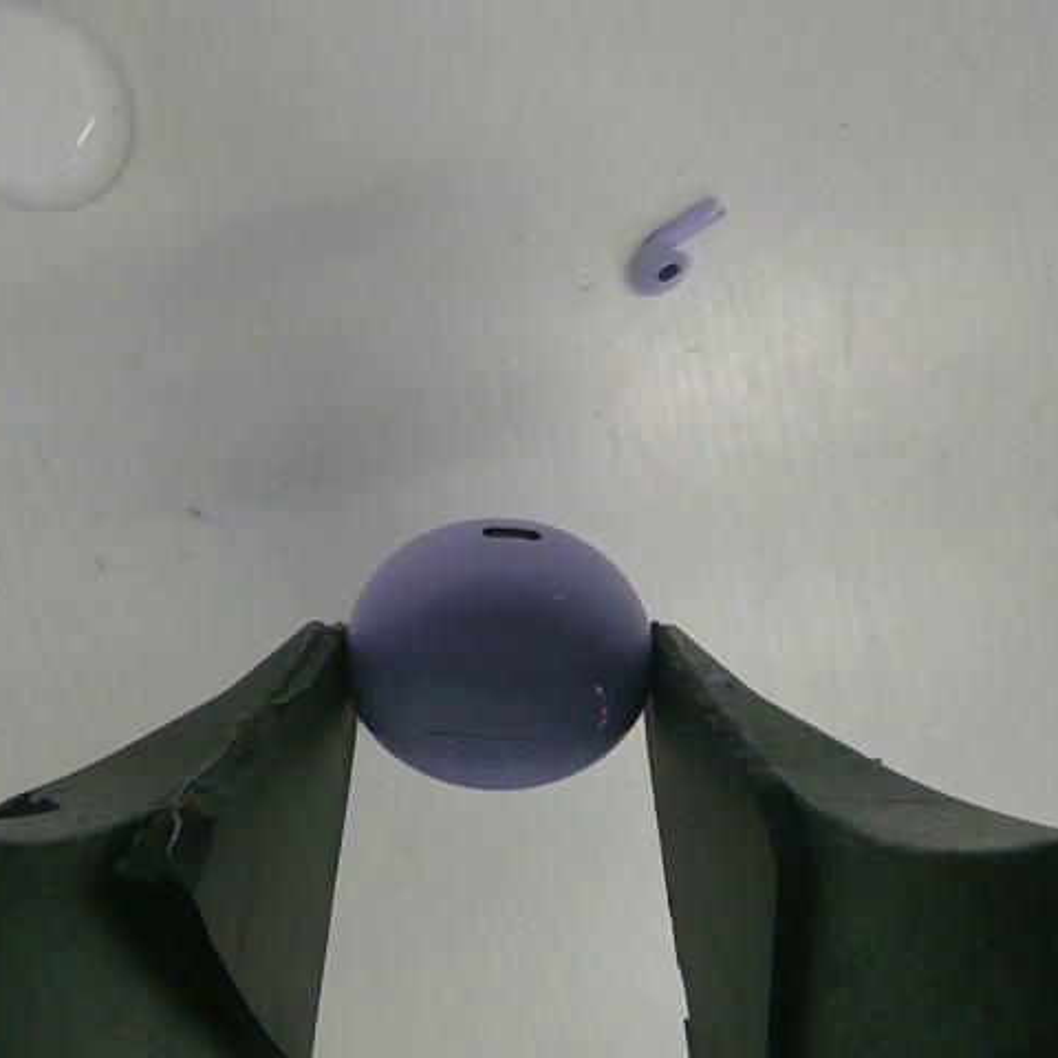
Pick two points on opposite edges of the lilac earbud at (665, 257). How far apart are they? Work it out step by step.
Physical size ≈ 3.2 cm
Opposite edges: (635, 287), (720, 203)
Size in pixels = √((720 - 635)² + (287 - 203)²) = 120 px
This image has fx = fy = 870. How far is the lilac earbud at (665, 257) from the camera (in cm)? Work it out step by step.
Distance = focal length · physical size / size in pixels = 870 · 3.2 / 120 = 23.2 cm
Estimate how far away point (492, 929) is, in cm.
29.2
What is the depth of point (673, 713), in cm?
12.3
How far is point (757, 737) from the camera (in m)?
0.093
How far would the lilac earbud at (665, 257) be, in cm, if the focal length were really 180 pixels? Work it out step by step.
Distance = focal length · physical size / size in pixels = 180 · 3.2 / 120 = 4.8 cm
